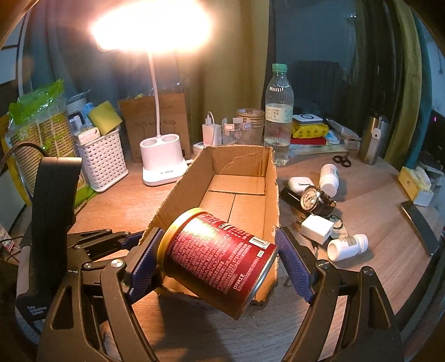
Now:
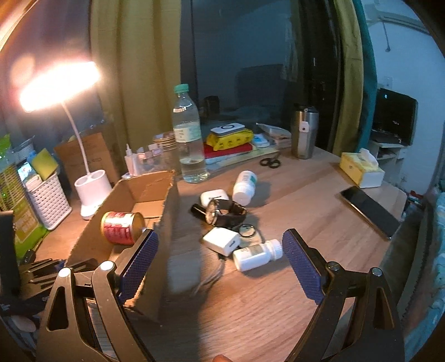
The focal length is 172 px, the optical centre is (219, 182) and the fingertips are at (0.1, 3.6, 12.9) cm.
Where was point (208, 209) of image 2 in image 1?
[303, 195]
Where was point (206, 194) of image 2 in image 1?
[295, 179]
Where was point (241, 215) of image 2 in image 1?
[330, 206]
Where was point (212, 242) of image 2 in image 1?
[312, 229]
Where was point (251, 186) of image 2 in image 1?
[337, 180]
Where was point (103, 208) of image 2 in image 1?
[187, 175]
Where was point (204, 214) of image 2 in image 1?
[296, 199]
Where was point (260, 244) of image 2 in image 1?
[352, 237]
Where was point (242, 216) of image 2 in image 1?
[332, 208]
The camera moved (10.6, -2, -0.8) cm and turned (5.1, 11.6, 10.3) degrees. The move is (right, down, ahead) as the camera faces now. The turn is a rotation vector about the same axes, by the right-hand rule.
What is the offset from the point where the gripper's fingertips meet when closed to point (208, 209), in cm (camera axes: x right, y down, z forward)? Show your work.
Match in image 1: (303, 195)
Lens distortion: too large to triangulate
Estimated depth ≈ 28.1 cm
Right of the camera = (x - centre x) · depth / focal length = (208 - 219) · 28.1 / 172 = -1.8 cm
Down from the camera = (y - centre y) · depth / focal length = (209 - 182) · 28.1 / 172 = 4.4 cm
From the fingertips = (right, down, depth) - fingertips = (-1.8, 4.4, 28.1) - (0.1, 3.6, 12.9) = (-1.9, 0.8, 15.2) cm
Between the fingers? no
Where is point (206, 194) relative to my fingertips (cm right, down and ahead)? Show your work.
Match in image 1: (295, 179)
Lens distortion: too large to triangulate
Estimated depth ≈ 34.0 cm
Right of the camera = (x - centre x) · depth / focal length = (206 - 219) · 34.0 / 172 = -2.6 cm
Down from the camera = (y - centre y) · depth / focal length = (194 - 182) · 34.0 / 172 = 2.4 cm
From the fingertips = (right, down, depth) - fingertips = (-2.6, 2.4, 34.0) - (0.1, 3.6, 12.9) = (-2.7, -1.2, 21.1) cm
Between the fingers? no
